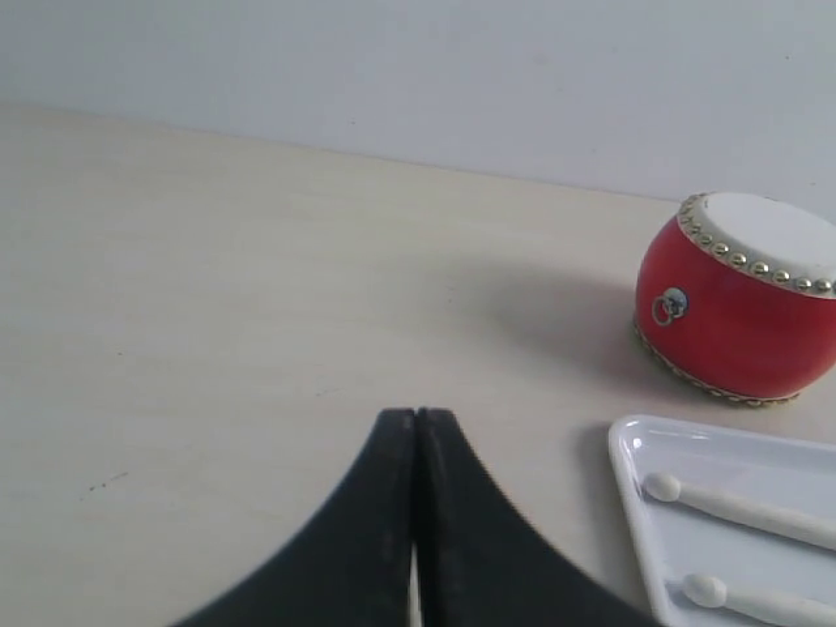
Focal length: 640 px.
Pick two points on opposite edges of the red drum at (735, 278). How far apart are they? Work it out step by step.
True size ≈ 14.7 cm
Opposite edges: (735, 193), (735, 400)
Size in the image = 400 − 193 = 207 px
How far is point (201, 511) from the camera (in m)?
0.31
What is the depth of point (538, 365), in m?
0.44
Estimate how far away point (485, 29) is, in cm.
64.1
